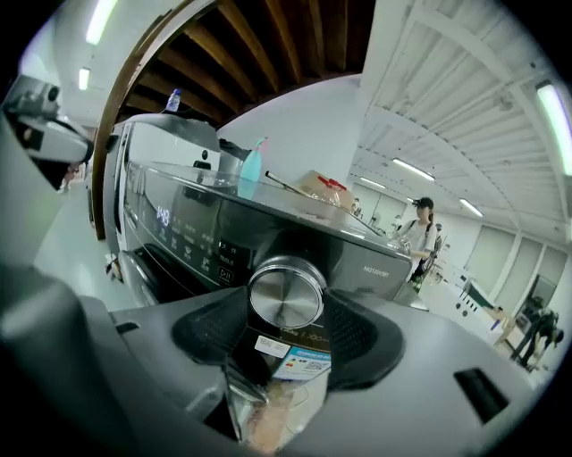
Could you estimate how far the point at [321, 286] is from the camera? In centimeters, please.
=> 9.5 cm.
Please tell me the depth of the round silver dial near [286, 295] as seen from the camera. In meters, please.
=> 0.095 m.
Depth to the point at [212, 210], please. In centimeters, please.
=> 11.8 cm.
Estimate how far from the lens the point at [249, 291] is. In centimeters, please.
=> 9.9 cm.
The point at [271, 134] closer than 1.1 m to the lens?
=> Nope.
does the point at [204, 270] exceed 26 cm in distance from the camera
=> Nope.
